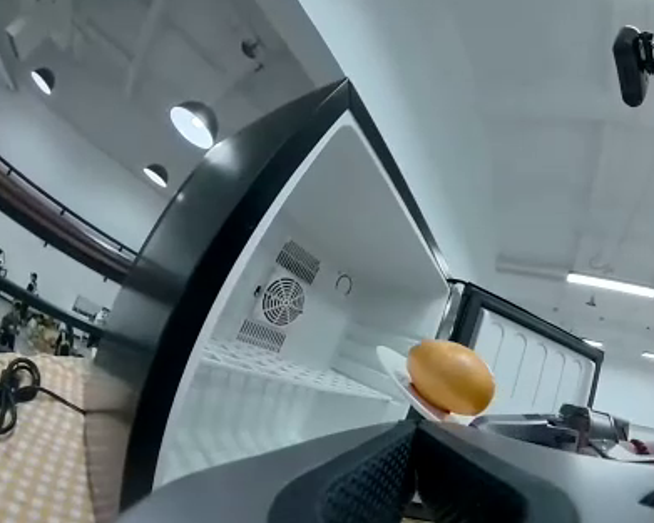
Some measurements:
Q1. camera to pixel (x=454, y=456) distance pls
A1. 6.3 centimeters

Q2. Where in the image can you see the bun?
A2. (x=449, y=376)

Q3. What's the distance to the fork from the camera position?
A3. I can't find the fork in this picture.

